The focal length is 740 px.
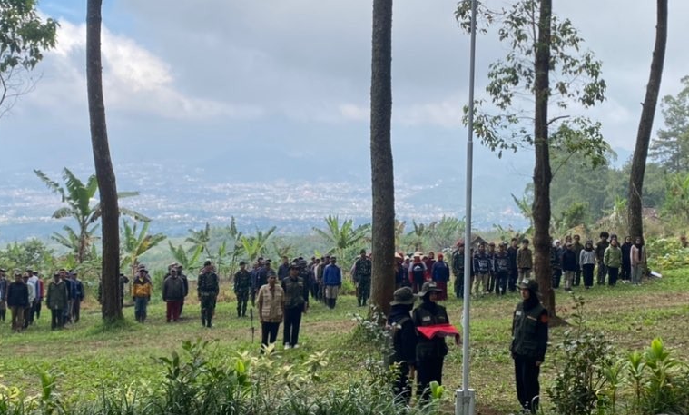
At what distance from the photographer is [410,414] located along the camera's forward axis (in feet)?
23.9

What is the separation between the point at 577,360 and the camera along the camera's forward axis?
7.16 metres

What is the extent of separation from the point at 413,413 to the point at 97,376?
6655mm

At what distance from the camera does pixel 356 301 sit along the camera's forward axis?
23063 millimetres

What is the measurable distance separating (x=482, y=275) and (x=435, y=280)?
4.66ft

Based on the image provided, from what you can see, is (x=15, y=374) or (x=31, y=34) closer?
(x=15, y=374)

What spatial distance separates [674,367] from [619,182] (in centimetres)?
6402

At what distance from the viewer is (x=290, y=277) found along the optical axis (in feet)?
46.1

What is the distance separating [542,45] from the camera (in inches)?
532

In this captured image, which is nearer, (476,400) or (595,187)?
(476,400)

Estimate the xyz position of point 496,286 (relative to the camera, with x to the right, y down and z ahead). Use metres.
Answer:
(4.59, 2.39, 22.21)

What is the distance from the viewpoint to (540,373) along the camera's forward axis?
10575 millimetres

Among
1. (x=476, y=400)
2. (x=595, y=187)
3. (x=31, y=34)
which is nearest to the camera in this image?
(x=476, y=400)

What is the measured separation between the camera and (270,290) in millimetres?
13679

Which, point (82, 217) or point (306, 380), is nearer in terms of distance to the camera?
point (306, 380)

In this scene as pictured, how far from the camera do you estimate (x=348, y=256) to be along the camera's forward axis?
29633mm

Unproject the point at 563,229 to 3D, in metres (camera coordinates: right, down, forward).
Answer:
(10.81, 1.08, 36.22)

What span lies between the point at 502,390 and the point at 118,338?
1071 centimetres

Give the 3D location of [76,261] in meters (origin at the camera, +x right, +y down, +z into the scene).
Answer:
(-10.46, 2.13, 28.91)

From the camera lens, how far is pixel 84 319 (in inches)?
886

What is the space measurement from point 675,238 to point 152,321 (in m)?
22.4

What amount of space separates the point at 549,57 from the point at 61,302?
14.1 meters

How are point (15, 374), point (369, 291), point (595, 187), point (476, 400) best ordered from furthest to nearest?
point (595, 187), point (369, 291), point (15, 374), point (476, 400)
